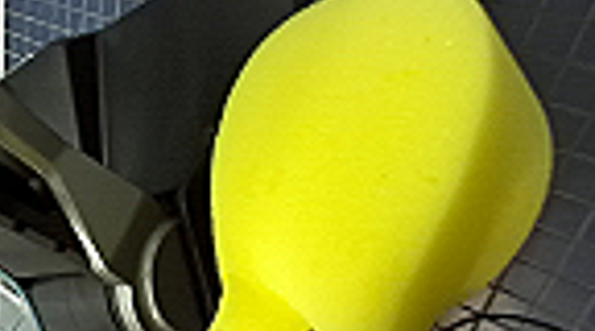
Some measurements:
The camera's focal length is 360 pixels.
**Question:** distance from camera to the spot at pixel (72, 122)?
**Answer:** about 18.0 in

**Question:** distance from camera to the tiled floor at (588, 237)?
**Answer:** about 19.3 in

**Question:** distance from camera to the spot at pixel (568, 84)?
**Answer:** about 18.5 in

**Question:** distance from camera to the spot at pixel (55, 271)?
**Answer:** about 11.0 in

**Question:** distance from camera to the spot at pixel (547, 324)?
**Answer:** about 20.6 in

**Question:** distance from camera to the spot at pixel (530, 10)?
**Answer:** about 18.5 in

